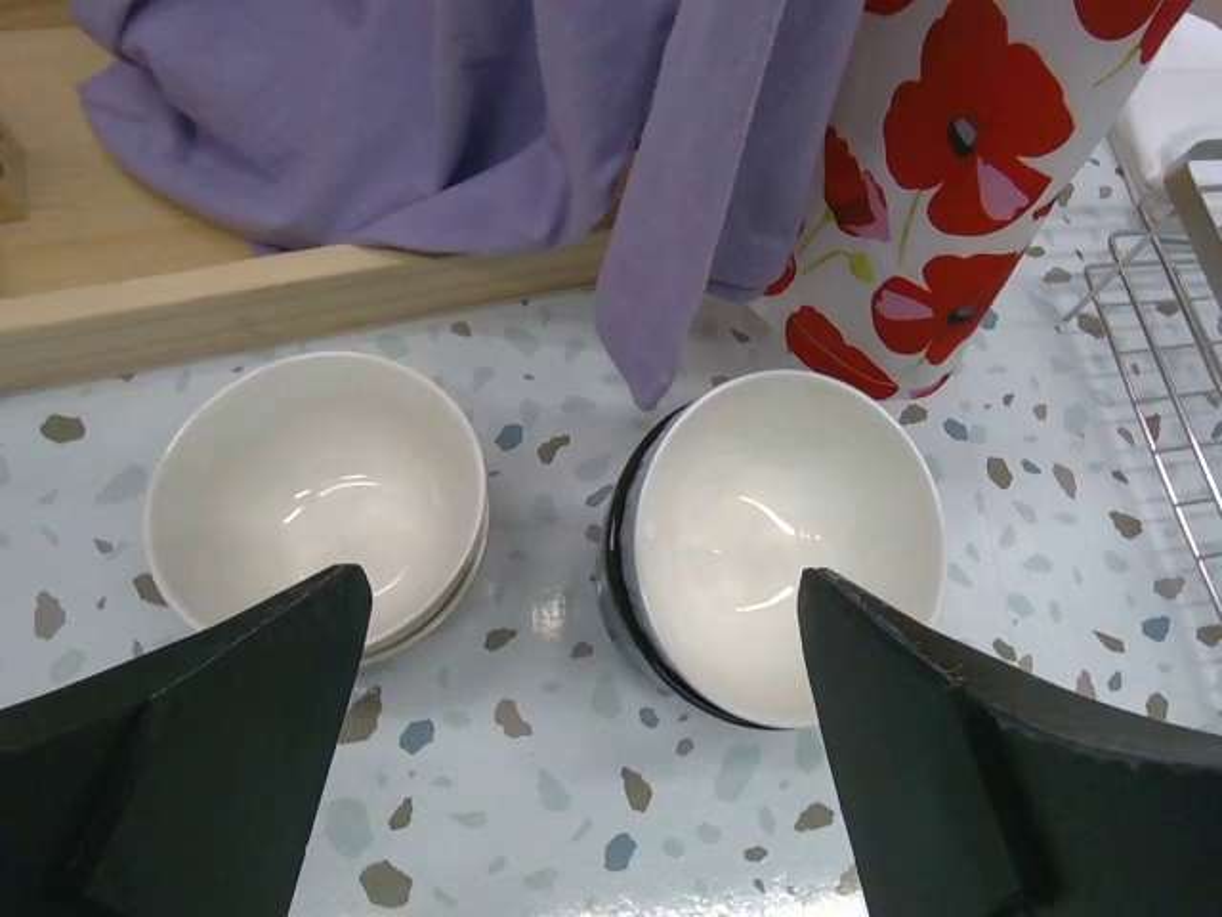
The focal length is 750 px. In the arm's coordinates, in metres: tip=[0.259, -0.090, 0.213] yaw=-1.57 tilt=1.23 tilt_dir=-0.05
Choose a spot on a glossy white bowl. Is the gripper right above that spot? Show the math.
Glossy white bowl: at (329, 459)
Where the gripper would land: (543, 686)
Gap right in the picture ≈ -0.093 m
Gap up in the picture ≈ 0.085 m
Picture right, in the arm's axes = (cos(yaw), sin(yaw)) = (cos(-1.57), sin(-1.57)) = (0.001, -1.000)
Picture up, in the arm's axes = (-sin(yaw), cos(yaw)) = (1.000, 0.001)
Move = gap right · picture right + gap up · picture up = -0.093 · (0.001, -1.000) + 0.085 · (1.000, 0.001) = (0.085, 0.093) m
Target = tip + move = (0.259, -0.090) + (0.085, 0.093) = (0.344, 0.003) m
Distance to move = √(0.085² + 0.093²) = 0.126 m
Lined up (within 0.02 m)? 0.126 ≥ 0.02, so no
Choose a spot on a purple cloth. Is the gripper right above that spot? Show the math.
Purple cloth: at (426, 125)
Where the gripper would land: (543, 686)
Gap right in the picture ≈ -0.063 m
Gap up in the picture ≈ 0.228 m
Picture right, in the arm's axes = (cos(yaw), sin(yaw)) = (cos(-1.57), sin(-1.57)) = (0.001, -1.000)
Picture up, in the arm's axes = (-sin(yaw), cos(yaw)) = (1.000, 0.001)
Move = gap right · picture right + gap up · picture up = -0.063 · (0.001, -1.000) + 0.228 · (1.000, 0.001) = (0.228, 0.063) m
Target = tip + move = (0.259, -0.090) + (0.228, 0.063) = (0.487, -0.027) m
Distance to move = √(0.228² + 0.063²) = 0.237 m
Lined up (within 0.02 m)? 0.237 ≥ 0.02, so no
